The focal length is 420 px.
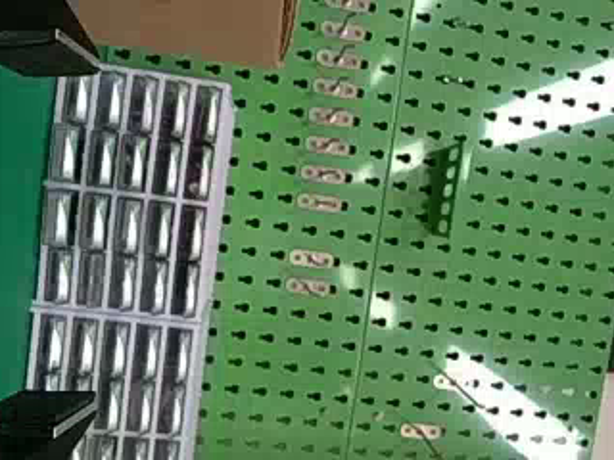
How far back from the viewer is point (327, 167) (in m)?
0.719

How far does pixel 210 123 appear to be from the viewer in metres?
0.544

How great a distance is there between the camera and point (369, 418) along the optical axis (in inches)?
29.36

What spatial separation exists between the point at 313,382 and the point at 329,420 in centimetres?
7.7

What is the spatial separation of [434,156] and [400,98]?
0.389 ft

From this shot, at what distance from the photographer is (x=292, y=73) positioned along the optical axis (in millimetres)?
715

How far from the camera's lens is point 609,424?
1424 millimetres

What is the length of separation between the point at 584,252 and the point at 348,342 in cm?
47.2

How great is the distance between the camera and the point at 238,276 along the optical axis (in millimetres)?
710

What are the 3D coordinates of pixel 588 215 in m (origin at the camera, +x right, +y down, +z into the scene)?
(0.522, -0.027, 0.768)

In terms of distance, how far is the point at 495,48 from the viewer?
74.4 cm

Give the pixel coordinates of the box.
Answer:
(192,29)

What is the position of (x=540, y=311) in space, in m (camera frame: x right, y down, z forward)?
(0.436, 0.153, 0.772)

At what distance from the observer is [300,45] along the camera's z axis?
2.342 feet

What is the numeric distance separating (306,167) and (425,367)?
1.373ft
